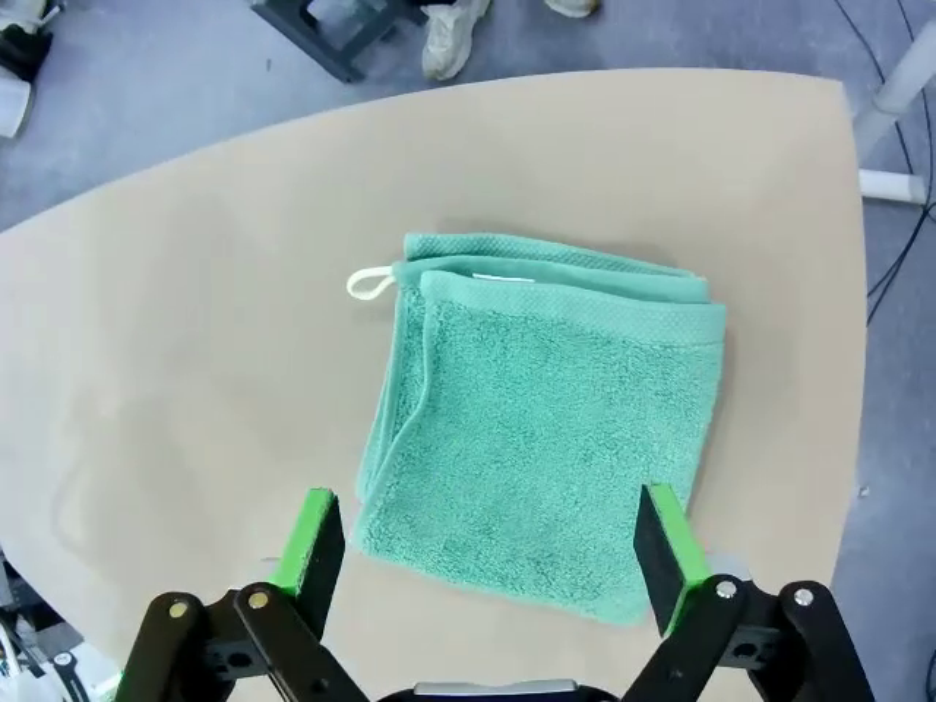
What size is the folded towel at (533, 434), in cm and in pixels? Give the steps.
Real size ≈ 17.8 cm
Opposite edges: (501, 592), (573, 247)
Size in pixels = √((573 − 501)² + (592 − 247)²) = 352 px
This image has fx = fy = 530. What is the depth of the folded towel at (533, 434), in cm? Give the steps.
Depth = focal length × real size / size in pixels = 530 × 17.8 / 352 = 26.8 cm
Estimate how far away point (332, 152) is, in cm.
33.3
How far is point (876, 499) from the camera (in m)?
0.906
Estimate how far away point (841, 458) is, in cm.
22.8
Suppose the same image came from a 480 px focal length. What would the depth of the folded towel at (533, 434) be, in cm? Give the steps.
Depth = focal length × real size / size in pixels = 480 × 17.8 / 352 = 24.3 cm
